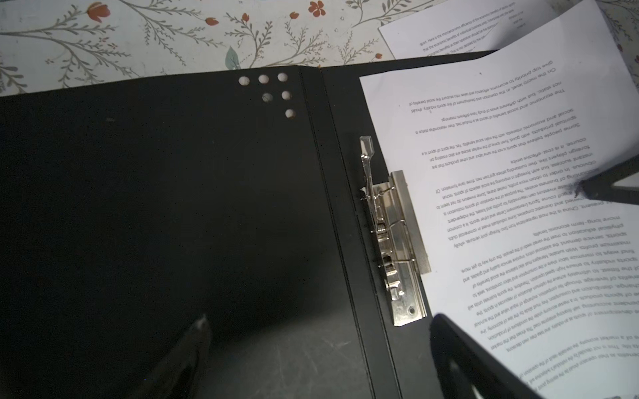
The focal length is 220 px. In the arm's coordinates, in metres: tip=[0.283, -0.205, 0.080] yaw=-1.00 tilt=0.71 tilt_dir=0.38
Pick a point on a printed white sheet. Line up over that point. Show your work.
Printed white sheet: at (518, 224)
Spot straight below the gripper: (302, 300)
Gap right in the picture ~ 0.190 m
Gap up in the picture ~ 0.052 m
Picture right, in the arm's axes = (cos(yaw), sin(yaw)) = (cos(-1.00), sin(-1.00)) = (0.540, -0.841)
Picture up, in the arm's axes = (-sin(yaw), cos(yaw)) = (0.841, 0.540)
Move = gap right * picture right + gap up * picture up = 0.190 * (0.540, -0.841) + 0.052 * (0.841, 0.540) = (0.146, -0.132) m
Goal = tip + move = (0.283, -0.205) + (0.146, -0.132) = (0.429, -0.337) m
Length of the move = sqrt(0.146**2 + (-0.132)**2) = 0.197 m
Lined up to begin with (within 0.02 m)? 0.197 >= 0.02, so no
